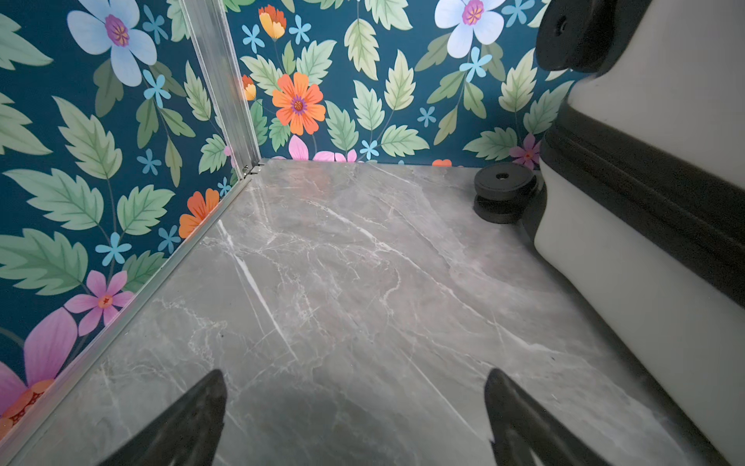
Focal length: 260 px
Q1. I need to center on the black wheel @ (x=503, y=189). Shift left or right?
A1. right

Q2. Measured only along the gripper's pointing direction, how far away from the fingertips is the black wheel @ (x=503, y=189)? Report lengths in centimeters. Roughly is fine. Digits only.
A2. 21

